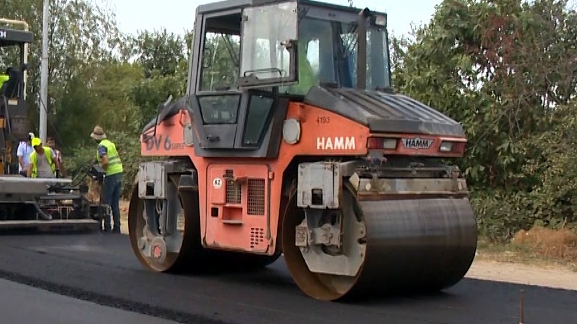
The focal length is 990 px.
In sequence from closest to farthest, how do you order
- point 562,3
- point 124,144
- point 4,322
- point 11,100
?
1. point 4,322
2. point 11,100
3. point 562,3
4. point 124,144

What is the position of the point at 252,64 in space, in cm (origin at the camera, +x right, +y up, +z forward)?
(-31, 85, 864)

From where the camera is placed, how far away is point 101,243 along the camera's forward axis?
496 inches

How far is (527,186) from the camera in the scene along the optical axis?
15.8 m

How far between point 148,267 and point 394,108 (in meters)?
3.28

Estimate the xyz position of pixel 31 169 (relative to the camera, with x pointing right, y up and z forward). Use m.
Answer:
(-3.73, -0.11, 14.25)

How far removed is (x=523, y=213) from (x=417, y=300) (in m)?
7.26

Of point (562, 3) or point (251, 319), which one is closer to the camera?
point (251, 319)

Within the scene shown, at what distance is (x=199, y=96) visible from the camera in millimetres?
8984

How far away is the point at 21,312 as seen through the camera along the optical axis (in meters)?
7.57

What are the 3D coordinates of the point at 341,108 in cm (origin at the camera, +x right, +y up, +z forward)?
(42, 43, 788)

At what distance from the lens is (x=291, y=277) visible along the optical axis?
31.6ft

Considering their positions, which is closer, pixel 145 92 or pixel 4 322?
pixel 4 322

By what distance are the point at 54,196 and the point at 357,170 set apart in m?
7.03

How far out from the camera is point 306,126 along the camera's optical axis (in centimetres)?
816

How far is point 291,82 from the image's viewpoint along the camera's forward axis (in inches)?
325

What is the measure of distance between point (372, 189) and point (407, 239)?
48cm

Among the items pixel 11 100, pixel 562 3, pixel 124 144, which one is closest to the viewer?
pixel 11 100

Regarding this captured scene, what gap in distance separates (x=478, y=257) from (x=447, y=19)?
17.1 ft

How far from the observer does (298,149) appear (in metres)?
8.20

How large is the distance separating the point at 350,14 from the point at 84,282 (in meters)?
3.35

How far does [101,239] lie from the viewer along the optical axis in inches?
514

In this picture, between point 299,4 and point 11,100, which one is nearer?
point 299,4
